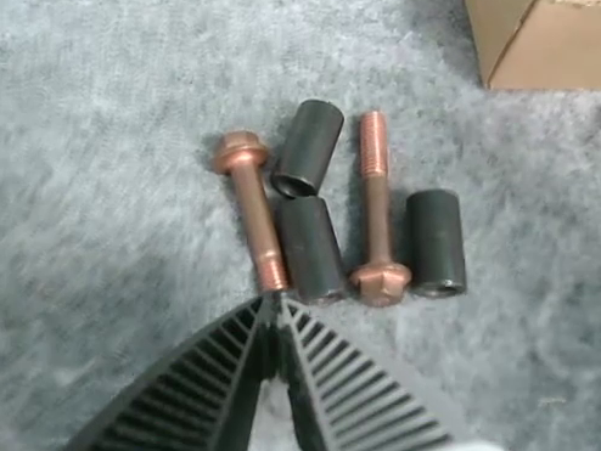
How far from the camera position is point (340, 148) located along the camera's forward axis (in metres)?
0.20

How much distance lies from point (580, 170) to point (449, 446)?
0.16 m

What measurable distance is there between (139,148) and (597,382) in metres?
0.17

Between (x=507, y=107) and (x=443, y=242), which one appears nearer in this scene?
(x=443, y=242)

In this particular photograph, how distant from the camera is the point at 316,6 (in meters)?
0.23

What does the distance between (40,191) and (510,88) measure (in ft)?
0.59

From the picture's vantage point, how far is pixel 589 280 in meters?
0.19

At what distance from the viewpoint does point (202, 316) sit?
17.9cm

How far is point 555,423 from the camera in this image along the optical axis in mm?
168

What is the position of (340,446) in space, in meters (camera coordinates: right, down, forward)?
(0.006, 0.034, 0.084)

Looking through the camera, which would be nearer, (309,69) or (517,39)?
(517,39)

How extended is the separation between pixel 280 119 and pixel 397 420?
0.14 metres

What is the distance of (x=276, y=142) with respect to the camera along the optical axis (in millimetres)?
205

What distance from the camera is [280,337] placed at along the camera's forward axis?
11.7 cm

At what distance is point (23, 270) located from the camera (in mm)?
183

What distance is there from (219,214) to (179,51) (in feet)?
0.24

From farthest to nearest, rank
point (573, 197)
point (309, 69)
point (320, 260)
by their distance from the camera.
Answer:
point (309, 69), point (573, 197), point (320, 260)

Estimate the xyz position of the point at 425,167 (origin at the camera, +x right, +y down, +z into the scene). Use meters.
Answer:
(0.046, -0.022, 0.203)

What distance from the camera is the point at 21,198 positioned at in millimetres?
194

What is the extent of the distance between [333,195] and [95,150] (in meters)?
0.09

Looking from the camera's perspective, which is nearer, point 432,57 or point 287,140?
point 287,140

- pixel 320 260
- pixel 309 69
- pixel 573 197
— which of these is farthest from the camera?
pixel 309 69

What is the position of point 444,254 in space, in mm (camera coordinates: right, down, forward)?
(46, 9, 175)
